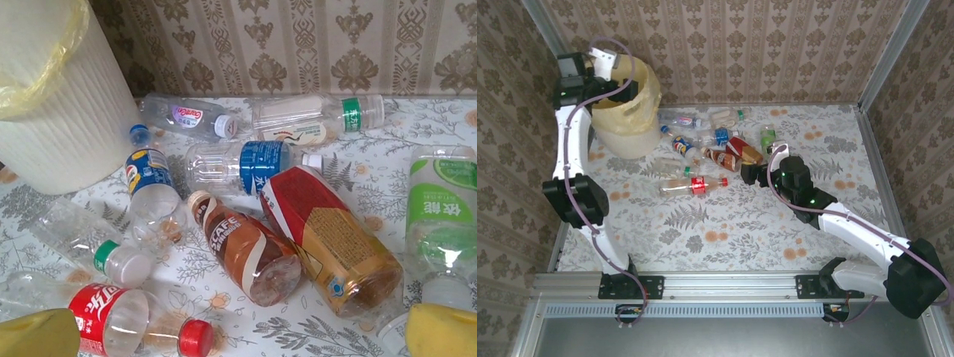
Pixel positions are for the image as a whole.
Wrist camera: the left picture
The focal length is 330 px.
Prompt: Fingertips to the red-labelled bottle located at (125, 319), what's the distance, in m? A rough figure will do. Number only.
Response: 0.23

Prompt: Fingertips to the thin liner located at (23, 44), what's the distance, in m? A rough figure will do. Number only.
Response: 0.40

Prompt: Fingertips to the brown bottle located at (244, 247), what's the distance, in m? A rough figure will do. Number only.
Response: 0.20

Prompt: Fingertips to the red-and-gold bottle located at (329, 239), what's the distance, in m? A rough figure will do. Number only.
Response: 0.19

